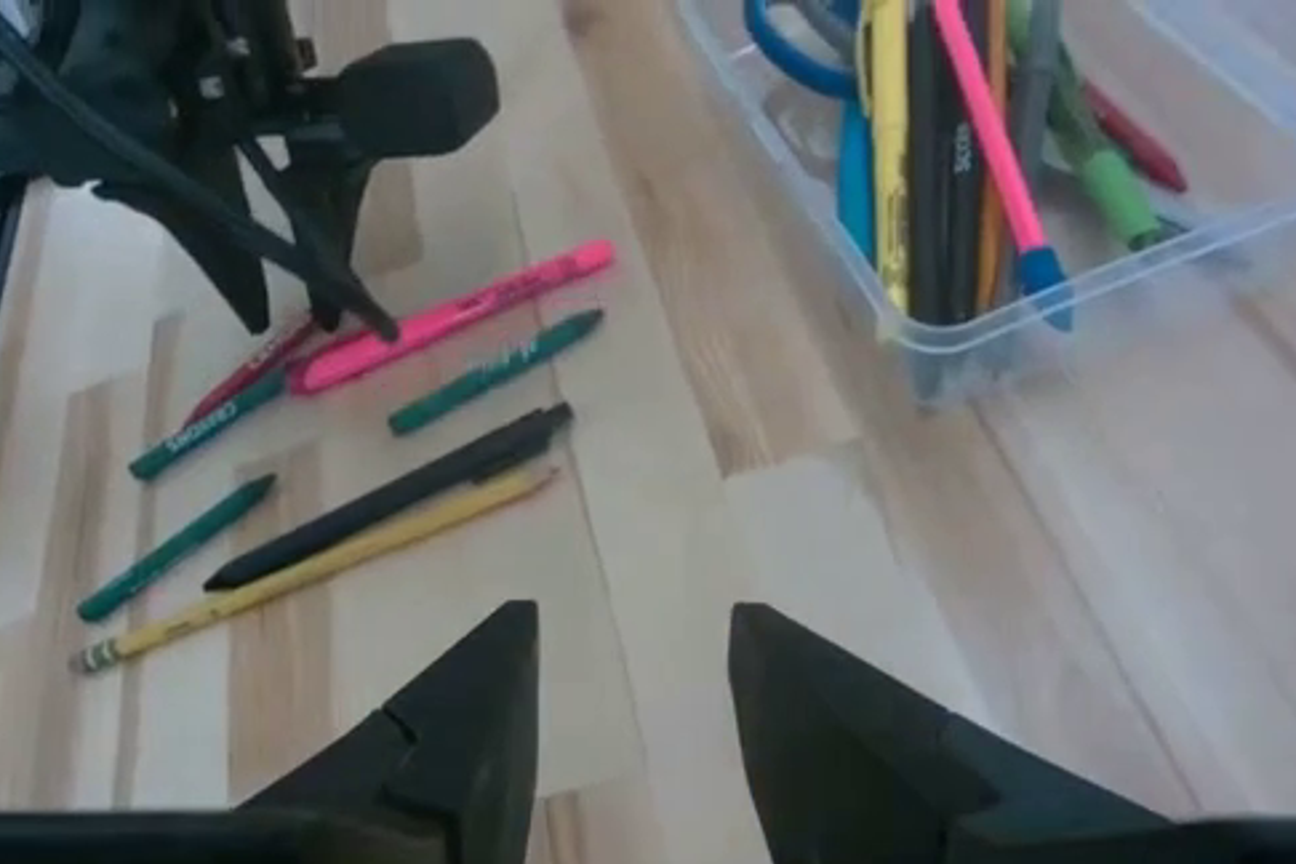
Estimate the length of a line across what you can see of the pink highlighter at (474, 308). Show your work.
Actual size ~ 13.5 cm
Edge pixels: (292, 382), (614, 252)
Size in the image = sqrt((614 - 292)**2 + (382 - 252)**2) = 347 px
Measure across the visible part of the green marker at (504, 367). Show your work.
Actual size ~ 8.8 cm
Edge pixels: (392, 428), (603, 314)
Size in the image = sqrt((603 - 392)**2 + (428 - 314)**2) = 240 px
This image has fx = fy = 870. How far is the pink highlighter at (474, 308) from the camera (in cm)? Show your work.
Depth = focal length * actual size / size in the image = 870 * 13.5 / 347 = 33.8 cm
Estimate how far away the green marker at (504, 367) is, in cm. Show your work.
Depth = focal length * actual size / size in the image = 870 * 8.8 / 240 = 31.9 cm
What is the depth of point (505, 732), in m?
0.075
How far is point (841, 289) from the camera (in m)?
0.297
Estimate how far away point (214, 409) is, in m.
0.356
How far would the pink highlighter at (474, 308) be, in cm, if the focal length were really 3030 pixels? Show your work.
Depth = focal length * actual size / size in the image = 3030 * 13.5 / 347 = 117.9 cm
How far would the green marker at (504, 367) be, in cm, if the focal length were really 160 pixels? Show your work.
Depth = focal length * actual size / size in the image = 160 * 8.8 / 240 = 5.9 cm
